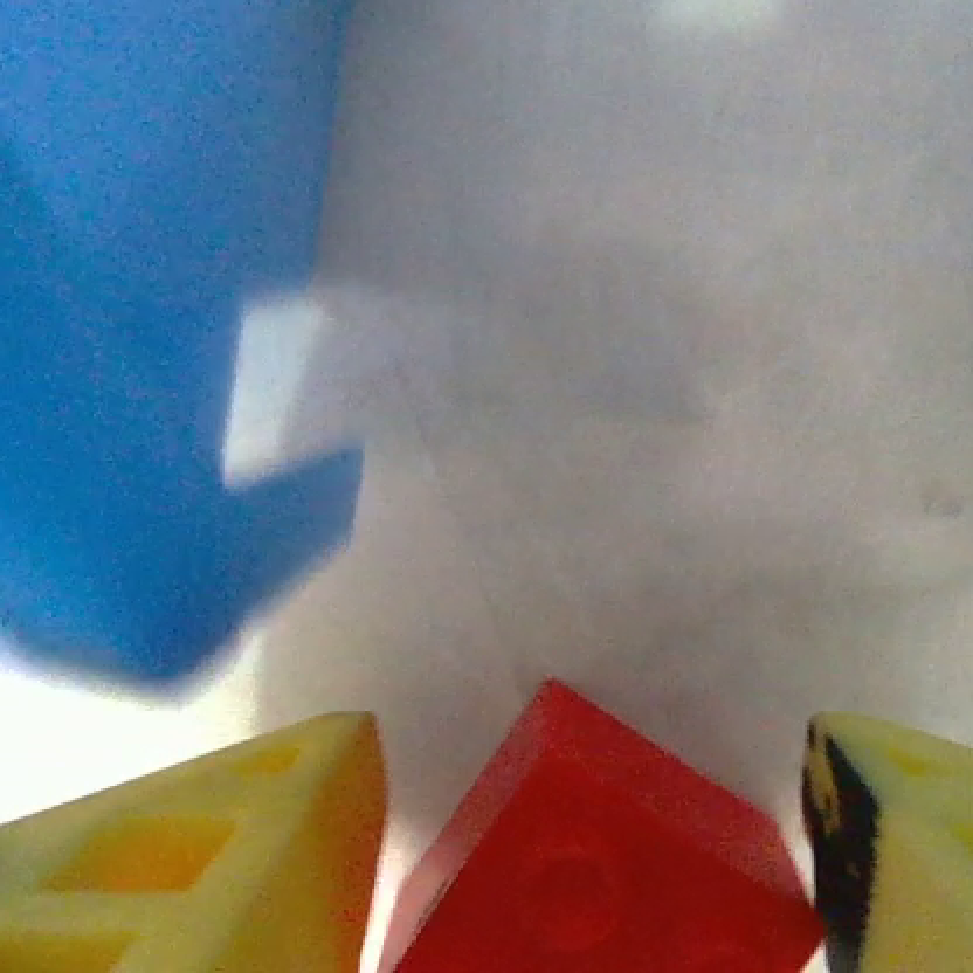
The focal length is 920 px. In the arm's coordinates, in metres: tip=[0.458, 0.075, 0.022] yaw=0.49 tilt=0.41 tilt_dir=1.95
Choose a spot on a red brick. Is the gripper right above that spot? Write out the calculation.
Red brick: pixel (602, 866)
Spot straight below the gripper: (593, 761)
Gap right in the image: about 0.000 m
Gap up in the image: about -0.001 m
Image right, in the arm's axes = (cos(yaw), sin(yaw)) = (cos(0.49), sin(0.49)) = (0.882, 0.471)
Image up, in the arm's axes = (-sin(yaw), cos(yaw)) = (-0.471, 0.882)
Move = gap right * image right + gap up * image up = 0.000 * (0.882, 0.471) + (-0.001) * (-0.471, 0.882) = (0.000, -0.001) m
New position = tip + move = (0.458, 0.075) + (0.000, -0.001) = (0.458, 0.074) m
Length of the move = sqrt(0.000^2 + (-0.001)^2) = 0.001 m
Lined up (within 0.02 m)? 0.001 < 0.02, so yes
